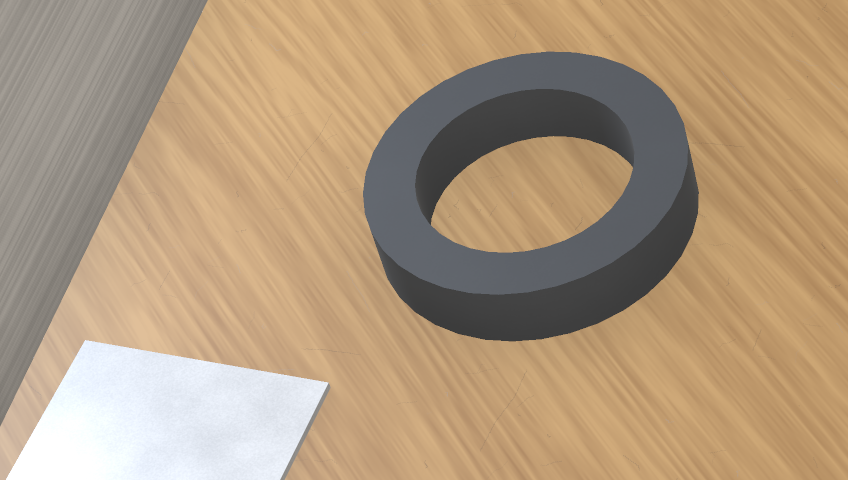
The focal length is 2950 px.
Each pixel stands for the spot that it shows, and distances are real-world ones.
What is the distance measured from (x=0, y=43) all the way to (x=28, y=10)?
0.070 ft

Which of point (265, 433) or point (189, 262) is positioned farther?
point (189, 262)

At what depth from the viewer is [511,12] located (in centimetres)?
109.1

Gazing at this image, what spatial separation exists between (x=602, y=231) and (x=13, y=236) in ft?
0.66

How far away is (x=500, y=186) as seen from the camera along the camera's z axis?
3.387 feet

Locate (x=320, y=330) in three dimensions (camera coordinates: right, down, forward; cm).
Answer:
(-3.5, 3.1, 100.5)

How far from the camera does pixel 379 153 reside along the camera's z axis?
1.02 metres

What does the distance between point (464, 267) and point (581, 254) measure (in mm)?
39

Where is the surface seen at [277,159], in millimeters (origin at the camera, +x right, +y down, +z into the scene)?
(-53, -29, 1066)

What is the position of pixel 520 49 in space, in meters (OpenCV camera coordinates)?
(0.035, -0.070, 1.077)

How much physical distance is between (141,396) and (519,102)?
0.17 m

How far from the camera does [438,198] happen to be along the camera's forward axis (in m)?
1.03

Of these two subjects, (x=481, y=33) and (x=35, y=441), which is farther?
(x=481, y=33)

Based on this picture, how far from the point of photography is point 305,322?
3.311 feet

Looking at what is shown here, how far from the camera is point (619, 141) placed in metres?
1.02

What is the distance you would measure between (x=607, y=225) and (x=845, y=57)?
12.3 centimetres

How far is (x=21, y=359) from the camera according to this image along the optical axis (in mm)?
1018

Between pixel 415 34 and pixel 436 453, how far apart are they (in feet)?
0.66

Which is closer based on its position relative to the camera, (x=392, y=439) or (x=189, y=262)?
(x=392, y=439)

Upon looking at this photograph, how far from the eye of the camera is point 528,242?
1.01 m

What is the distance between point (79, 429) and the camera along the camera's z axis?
3.265 ft
